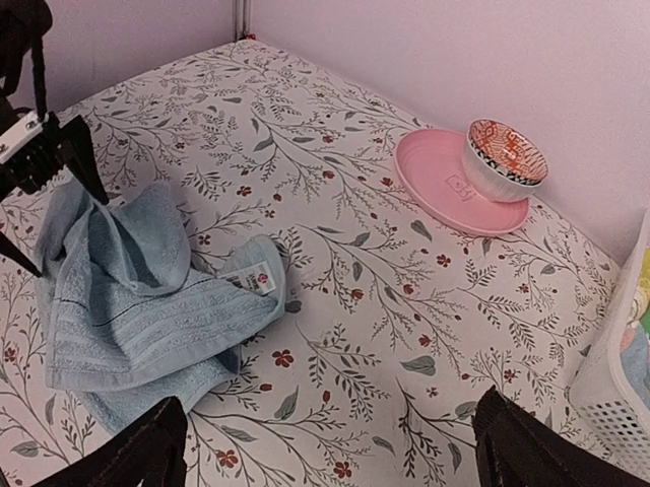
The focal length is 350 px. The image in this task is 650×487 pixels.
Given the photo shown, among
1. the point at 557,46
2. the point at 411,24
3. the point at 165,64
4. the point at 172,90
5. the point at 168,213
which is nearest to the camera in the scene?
the point at 168,213

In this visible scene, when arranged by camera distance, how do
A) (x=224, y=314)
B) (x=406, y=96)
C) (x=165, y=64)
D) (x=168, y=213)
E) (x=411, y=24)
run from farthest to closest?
(x=165, y=64)
(x=406, y=96)
(x=411, y=24)
(x=168, y=213)
(x=224, y=314)

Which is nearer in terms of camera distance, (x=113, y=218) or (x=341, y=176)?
(x=113, y=218)

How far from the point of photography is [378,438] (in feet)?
0.799

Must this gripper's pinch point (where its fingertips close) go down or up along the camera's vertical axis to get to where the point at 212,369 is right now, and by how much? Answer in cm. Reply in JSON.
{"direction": "down", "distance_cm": 3.9}

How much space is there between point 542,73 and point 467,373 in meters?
0.406

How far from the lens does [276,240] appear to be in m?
0.350

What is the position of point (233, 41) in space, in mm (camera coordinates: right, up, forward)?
(-227, 485, 723)

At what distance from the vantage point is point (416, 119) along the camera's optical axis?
21.29 inches

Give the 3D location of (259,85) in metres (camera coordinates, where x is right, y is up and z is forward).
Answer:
(-0.114, 0.264, 0.541)

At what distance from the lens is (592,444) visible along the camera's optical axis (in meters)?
0.244

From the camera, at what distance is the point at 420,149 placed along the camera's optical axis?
46.4cm

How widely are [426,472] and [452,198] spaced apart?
0.320 m

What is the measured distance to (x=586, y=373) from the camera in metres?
0.247

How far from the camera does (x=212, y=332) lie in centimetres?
24.7

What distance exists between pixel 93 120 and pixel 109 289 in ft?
1.141

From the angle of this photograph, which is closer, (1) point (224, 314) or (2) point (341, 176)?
(1) point (224, 314)

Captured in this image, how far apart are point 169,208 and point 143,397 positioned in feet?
0.569

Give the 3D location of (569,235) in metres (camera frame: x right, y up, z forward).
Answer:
(0.359, 0.008, 0.427)

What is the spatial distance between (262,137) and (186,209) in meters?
0.157

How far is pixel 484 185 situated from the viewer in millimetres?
390

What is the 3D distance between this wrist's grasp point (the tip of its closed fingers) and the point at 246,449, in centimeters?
18.0

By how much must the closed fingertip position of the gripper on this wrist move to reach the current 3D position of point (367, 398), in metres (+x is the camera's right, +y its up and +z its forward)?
(0.032, -0.077, 0.171)

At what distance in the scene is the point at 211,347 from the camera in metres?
0.237

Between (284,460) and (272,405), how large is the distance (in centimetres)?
4.6

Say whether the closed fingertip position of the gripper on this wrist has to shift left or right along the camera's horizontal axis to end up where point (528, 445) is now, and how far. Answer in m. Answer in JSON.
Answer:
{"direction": "right", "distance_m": 0.047}
